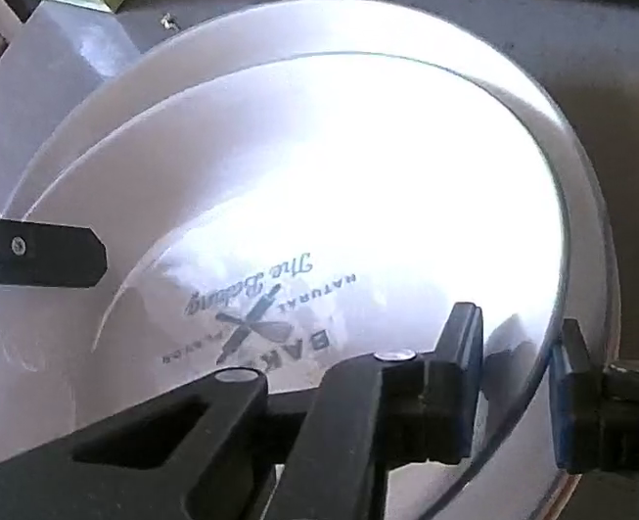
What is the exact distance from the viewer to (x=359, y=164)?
205 millimetres

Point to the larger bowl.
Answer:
[583,213]

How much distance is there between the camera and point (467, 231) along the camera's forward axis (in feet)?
0.580

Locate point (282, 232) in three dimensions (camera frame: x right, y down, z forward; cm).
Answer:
(-1.1, -0.8, 21.3)

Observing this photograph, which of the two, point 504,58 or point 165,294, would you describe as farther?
point 165,294

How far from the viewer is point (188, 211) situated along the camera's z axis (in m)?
0.230

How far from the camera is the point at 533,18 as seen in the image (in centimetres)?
26.8

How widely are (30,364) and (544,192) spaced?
0.158 meters

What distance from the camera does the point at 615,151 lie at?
231mm

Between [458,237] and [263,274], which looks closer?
[458,237]

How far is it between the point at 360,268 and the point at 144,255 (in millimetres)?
77

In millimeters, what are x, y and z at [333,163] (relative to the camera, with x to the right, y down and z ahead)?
(4, -28, 210)

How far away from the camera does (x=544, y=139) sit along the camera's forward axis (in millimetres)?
171

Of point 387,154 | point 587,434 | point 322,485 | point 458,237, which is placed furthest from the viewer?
point 387,154

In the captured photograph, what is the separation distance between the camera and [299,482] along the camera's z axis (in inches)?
2.77

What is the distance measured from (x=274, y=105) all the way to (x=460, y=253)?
0.076 m

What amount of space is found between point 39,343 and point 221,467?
0.516 feet

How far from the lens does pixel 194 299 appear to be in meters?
0.218
